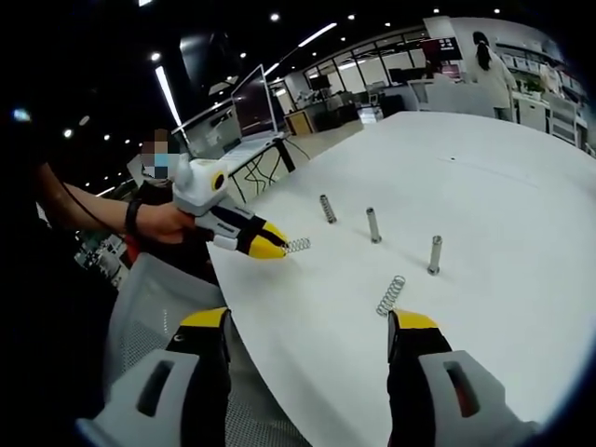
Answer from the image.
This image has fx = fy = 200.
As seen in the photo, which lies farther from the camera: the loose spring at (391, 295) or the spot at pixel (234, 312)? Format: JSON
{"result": "spot at pixel (234, 312)"}

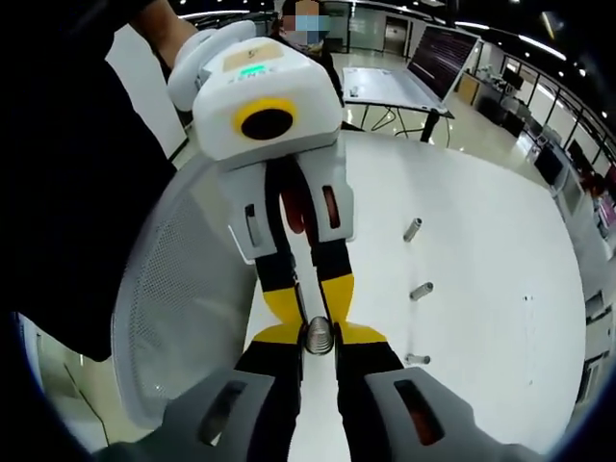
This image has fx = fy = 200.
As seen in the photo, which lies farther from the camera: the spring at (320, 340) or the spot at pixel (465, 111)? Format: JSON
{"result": "spot at pixel (465, 111)"}

